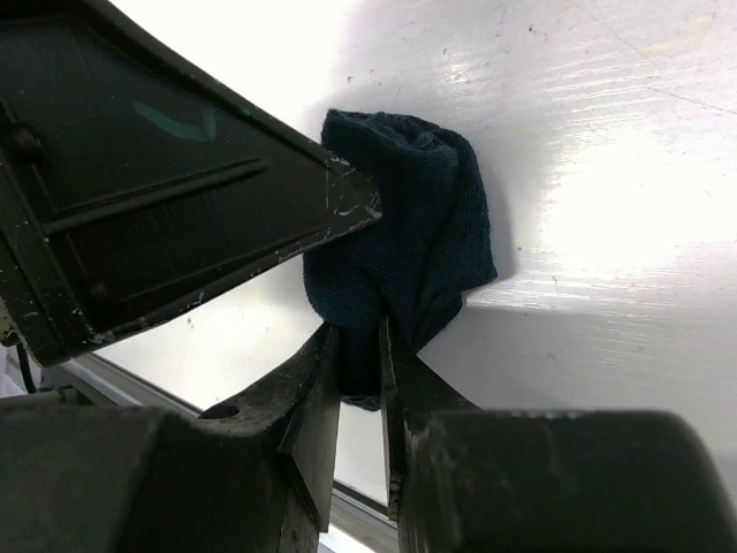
- closer to viewer the surface at (670,295) vs the surface at (285,437): the surface at (285,437)
- closer to viewer the surface at (61,385) vs the surface at (576,115): the surface at (576,115)
- closer to viewer the surface at (91,288) vs the surface at (370,207): the surface at (91,288)
- depth to the surface at (565,385): 11.5 centimetres
- spatial distance the surface at (370,207) to the surface at (91,288): 6.8 centimetres
- measured distance the surface at (565,385) to the surface at (576,115): 6.9 centimetres
- d(the surface at (61,385), the surface at (670,295)): 41.8 centimetres
